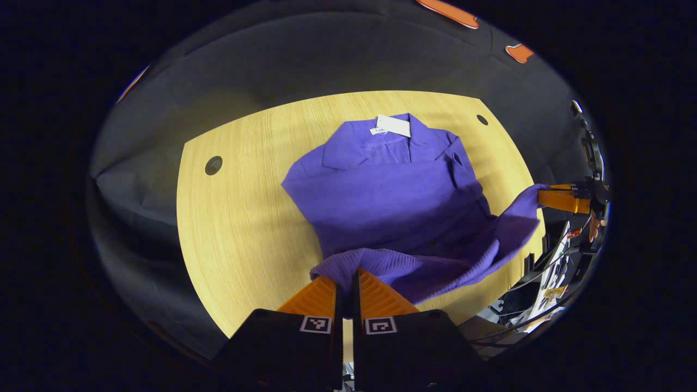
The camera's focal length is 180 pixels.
Input: What's the distance from my viewpoint to the purple knitted cardigan at pixel (381, 190)?
Output: Estimated at 12.9 in.
Input: how far away is the white paper tag at pixel (393, 125) from the camera in this shot
Output: The depth is 14.8 in.
Input: Of the two, the wooden table at pixel (234, 228) and the surface at (442, 170), which is closest to the camera?
Output: The nearer one is the wooden table at pixel (234, 228).
Input: Roughly how far is the surface at (271, 185) from the wooden table at pixel (234, 228) in the actual scene?
Output: It's about 5.2 in.
